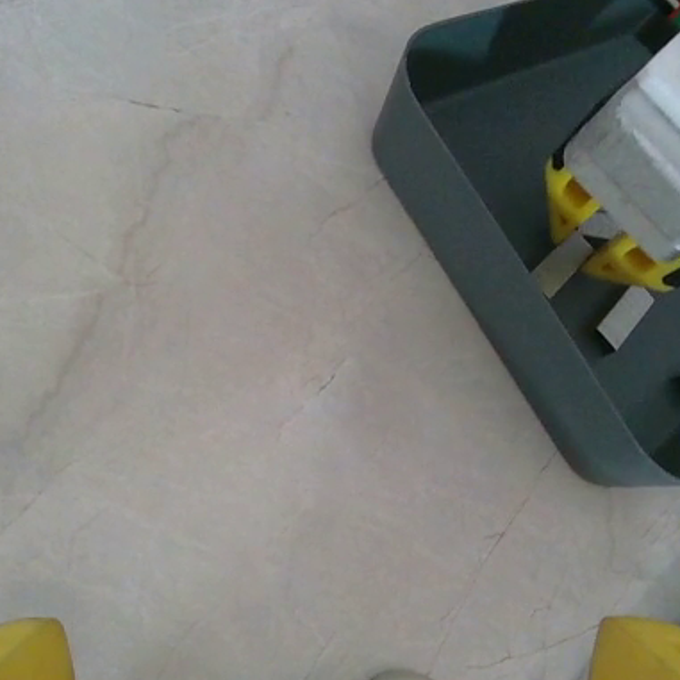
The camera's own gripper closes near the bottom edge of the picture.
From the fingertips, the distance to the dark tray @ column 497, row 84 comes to 282 mm.
